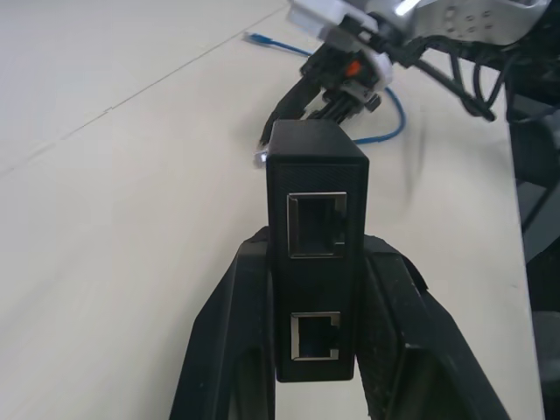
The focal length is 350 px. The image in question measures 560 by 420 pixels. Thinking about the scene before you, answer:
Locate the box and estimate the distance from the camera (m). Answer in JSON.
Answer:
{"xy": [317, 254], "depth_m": 0.072}

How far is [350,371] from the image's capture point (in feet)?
0.26

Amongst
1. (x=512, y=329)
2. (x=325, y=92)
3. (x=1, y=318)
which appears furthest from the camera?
(x=325, y=92)

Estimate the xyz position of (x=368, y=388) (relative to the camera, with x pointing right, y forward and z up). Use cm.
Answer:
(1.8, 7.1, -3.7)

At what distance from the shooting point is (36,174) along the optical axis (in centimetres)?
25.2

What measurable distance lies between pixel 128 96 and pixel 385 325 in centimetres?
34.5

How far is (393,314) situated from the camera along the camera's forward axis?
0.06 m

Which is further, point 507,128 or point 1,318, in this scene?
point 507,128

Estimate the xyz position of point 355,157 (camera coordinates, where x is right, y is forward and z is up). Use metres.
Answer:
(0.015, 0.068, 0.011)

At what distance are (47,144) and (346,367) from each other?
29.4 centimetres

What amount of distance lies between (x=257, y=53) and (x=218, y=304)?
17.02 inches

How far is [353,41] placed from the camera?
24.9 centimetres

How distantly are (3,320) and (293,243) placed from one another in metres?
0.19

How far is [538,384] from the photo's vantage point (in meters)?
0.21

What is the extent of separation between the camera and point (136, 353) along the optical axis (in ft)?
0.60

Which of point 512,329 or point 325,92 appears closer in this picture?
point 512,329

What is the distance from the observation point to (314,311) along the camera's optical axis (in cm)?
7.5

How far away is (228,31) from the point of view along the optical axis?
46.9 cm
